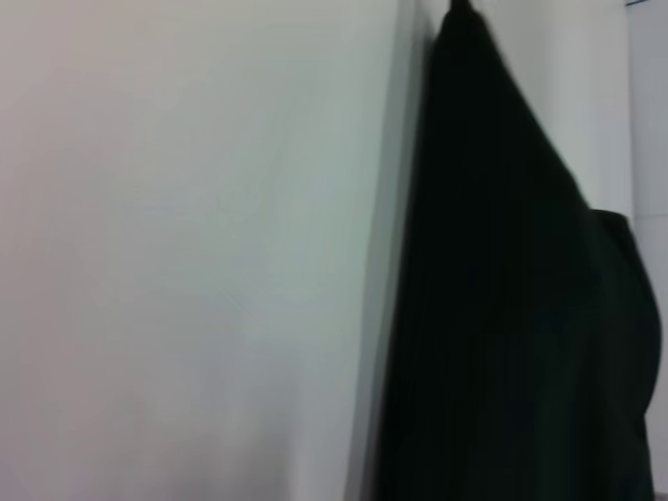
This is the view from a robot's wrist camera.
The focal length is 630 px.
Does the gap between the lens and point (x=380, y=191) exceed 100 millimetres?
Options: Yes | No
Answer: Yes
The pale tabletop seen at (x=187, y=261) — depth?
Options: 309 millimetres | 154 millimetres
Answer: 154 millimetres
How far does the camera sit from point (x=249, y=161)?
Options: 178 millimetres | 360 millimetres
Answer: 178 millimetres
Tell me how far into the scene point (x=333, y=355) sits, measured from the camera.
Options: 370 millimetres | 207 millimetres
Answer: 207 millimetres
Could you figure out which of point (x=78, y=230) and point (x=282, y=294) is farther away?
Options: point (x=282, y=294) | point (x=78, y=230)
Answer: point (x=282, y=294)
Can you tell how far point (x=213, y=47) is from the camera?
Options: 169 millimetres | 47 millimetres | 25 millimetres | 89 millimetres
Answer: 169 millimetres
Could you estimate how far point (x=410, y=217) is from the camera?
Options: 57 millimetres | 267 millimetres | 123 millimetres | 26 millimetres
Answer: 267 millimetres
